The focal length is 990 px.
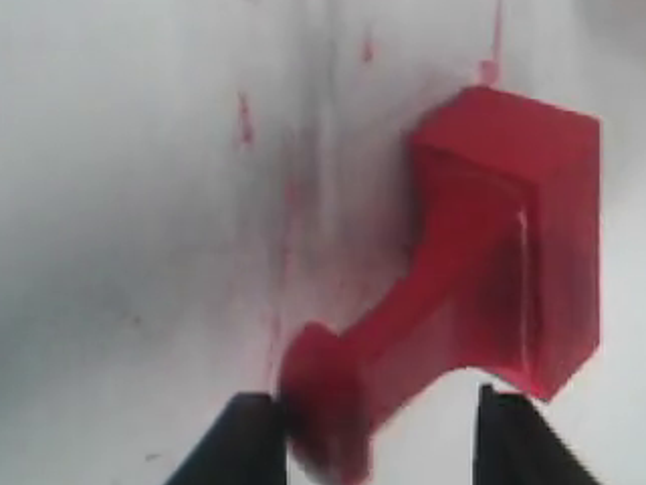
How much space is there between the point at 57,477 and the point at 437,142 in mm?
62

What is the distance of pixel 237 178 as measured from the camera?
0.387ft

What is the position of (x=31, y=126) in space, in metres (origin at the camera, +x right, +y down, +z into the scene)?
(-0.028, -0.011, 0.099)

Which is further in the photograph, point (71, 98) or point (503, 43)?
point (503, 43)

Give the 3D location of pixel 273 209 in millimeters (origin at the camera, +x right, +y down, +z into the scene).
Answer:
(-6, -4, 124)

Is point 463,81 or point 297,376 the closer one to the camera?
point 297,376

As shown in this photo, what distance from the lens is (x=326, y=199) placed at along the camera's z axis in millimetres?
129

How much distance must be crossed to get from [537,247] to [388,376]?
0.03 m

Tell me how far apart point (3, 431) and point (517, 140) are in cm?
7.1

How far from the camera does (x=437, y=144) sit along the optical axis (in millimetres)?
131

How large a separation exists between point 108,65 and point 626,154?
0.11 meters

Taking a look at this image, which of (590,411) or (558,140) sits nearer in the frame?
(558,140)

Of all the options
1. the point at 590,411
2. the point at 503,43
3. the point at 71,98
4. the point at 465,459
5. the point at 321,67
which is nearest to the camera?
the point at 71,98

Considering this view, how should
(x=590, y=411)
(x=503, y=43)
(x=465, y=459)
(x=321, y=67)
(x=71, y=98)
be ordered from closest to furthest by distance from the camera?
(x=71, y=98) < (x=321, y=67) < (x=503, y=43) < (x=465, y=459) < (x=590, y=411)

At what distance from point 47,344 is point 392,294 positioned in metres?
0.04

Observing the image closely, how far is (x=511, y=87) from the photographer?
146 mm

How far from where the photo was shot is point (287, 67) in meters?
0.12

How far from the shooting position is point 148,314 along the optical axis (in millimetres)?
117

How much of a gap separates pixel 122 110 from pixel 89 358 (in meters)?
0.03

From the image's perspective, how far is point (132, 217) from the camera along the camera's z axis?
0.362 ft

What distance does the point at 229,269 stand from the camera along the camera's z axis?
123 millimetres

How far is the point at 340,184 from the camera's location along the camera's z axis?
13.0cm

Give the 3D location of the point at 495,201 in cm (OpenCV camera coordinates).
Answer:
(2.2, -0.5, 12.6)
